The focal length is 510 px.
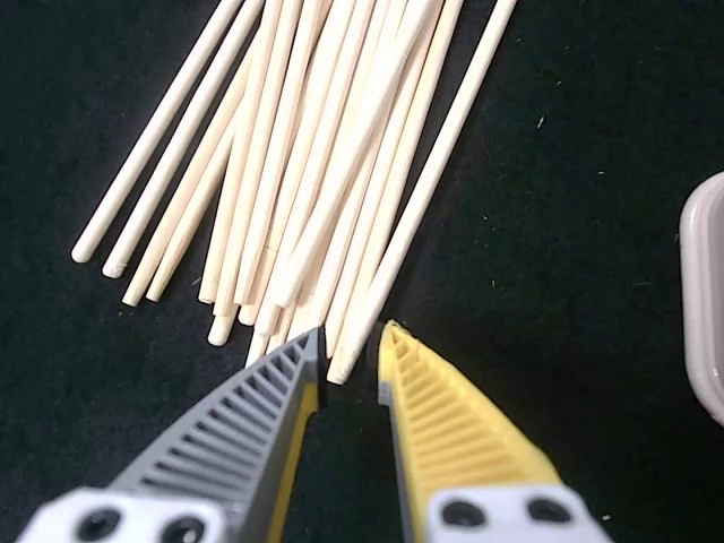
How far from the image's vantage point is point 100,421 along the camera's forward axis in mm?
155

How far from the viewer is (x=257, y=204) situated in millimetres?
155

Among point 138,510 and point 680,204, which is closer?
point 138,510

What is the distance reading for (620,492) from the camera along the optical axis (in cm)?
12.9

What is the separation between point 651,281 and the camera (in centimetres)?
13.8

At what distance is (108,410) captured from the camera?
0.15m

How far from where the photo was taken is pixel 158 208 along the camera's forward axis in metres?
0.17

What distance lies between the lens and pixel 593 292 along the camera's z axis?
0.460 ft

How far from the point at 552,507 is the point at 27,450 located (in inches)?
6.08

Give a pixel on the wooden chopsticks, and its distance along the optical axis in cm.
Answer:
(304, 169), 15.6 cm

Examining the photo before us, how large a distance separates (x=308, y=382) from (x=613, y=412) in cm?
8.0

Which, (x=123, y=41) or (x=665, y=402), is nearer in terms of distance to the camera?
(x=665, y=402)

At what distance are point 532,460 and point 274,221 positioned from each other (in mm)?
101

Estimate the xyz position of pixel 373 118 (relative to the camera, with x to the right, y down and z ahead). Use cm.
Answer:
(0.7, -4.4, 15.4)

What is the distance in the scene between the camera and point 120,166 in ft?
0.56

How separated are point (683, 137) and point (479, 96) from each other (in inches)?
2.28

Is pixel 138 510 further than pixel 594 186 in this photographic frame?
No

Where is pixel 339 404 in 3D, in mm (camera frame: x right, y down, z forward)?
(-3, 39, 145)
